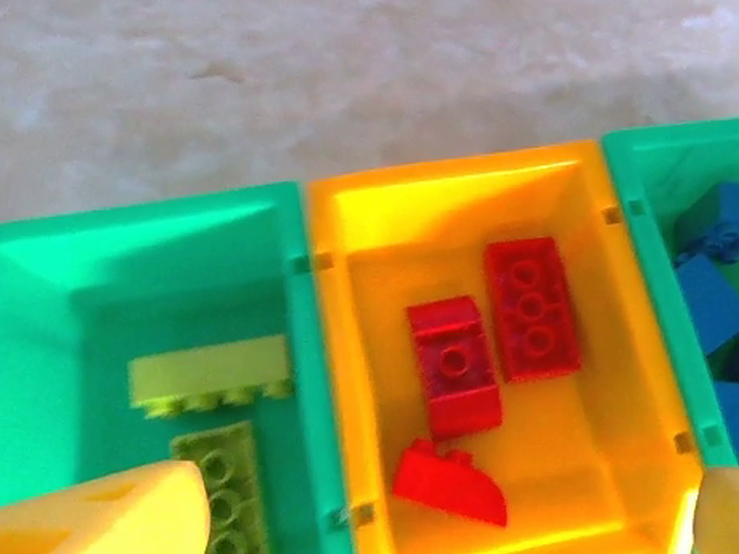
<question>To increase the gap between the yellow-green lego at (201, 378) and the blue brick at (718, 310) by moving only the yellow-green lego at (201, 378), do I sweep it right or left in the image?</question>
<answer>left</answer>
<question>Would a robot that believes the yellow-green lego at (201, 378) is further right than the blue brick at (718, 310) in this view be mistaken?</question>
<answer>yes</answer>
